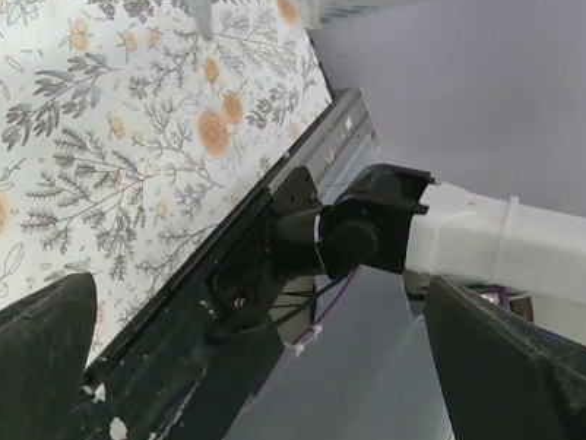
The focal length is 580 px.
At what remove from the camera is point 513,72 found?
2.134 feet

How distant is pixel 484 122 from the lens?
697mm

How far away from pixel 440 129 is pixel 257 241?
1.089ft

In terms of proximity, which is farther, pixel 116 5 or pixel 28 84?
pixel 116 5

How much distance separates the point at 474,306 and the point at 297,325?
448 mm

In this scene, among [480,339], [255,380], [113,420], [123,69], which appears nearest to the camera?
[480,339]

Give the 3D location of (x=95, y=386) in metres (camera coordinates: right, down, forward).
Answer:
(-0.125, 0.106, 0.358)

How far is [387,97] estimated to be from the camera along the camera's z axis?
28.78 inches

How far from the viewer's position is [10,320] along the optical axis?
0.104 m

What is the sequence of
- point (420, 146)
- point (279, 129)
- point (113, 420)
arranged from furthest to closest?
1. point (420, 146)
2. point (279, 129)
3. point (113, 420)

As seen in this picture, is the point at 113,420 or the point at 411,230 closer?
the point at 113,420

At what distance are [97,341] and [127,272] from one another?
2.04 inches

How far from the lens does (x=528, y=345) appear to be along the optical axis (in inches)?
3.83

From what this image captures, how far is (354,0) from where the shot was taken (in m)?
0.215

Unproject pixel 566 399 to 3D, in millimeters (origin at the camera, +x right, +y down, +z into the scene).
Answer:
(38, 25, 81)

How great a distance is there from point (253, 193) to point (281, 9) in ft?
0.716

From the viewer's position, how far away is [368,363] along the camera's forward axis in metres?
0.686

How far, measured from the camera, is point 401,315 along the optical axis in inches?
30.82

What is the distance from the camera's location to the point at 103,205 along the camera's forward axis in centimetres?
37.6

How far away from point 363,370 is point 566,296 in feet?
0.998

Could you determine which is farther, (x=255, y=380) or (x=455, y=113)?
(x=455, y=113)

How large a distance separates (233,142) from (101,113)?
0.146 m

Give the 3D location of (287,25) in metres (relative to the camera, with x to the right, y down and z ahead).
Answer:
(-0.007, -0.209, 0.618)
